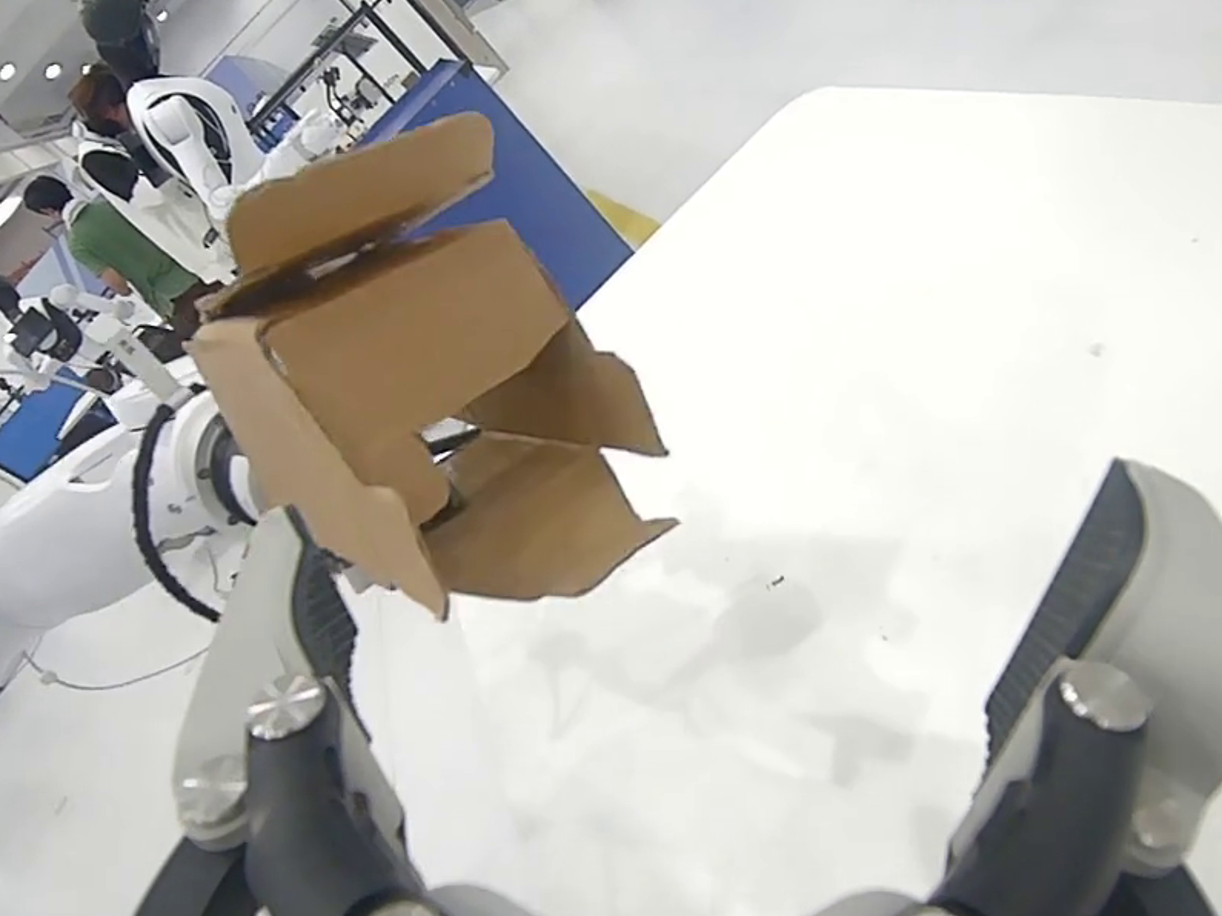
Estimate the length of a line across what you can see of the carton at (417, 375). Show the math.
Real span ≈ 12.7 cm
Opposite edges: (313, 166), (530, 599)
Span in the image = sqrt((530 - 313)^2 + (599 - 166)^2) = 484 px
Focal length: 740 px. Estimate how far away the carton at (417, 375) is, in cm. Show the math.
Depth = focal length * real span / span in the image = 740 * 12.7 / 484 = 19.4 cm
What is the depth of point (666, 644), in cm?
44.2
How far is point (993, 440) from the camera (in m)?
0.390
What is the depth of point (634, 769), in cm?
40.1
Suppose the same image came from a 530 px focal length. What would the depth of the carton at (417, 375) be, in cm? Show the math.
Depth = focal length * real span / span in the image = 530 * 12.7 / 484 = 13.9 cm
